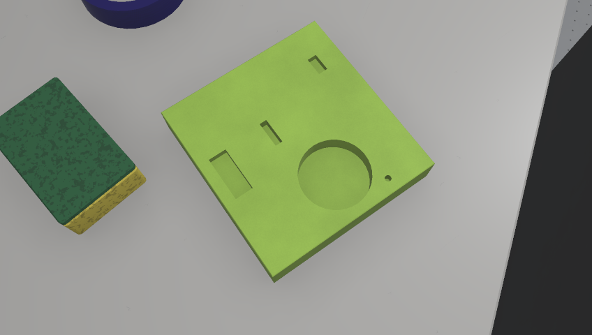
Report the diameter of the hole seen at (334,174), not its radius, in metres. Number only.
0.052
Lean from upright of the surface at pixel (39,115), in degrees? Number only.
90
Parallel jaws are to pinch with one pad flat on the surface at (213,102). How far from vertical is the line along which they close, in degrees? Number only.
0
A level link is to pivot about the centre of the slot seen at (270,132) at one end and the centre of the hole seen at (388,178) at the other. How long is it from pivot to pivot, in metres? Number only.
0.089
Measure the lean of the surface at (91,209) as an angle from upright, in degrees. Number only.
1
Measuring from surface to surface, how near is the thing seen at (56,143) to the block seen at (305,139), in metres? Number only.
0.035
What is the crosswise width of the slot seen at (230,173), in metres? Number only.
0.014
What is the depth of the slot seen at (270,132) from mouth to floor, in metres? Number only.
0.008
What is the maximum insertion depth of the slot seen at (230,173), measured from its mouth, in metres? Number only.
0.006
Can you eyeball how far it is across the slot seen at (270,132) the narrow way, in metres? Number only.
0.006
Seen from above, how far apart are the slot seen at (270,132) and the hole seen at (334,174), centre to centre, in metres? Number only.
0.055
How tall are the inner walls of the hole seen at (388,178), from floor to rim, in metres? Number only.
0.007
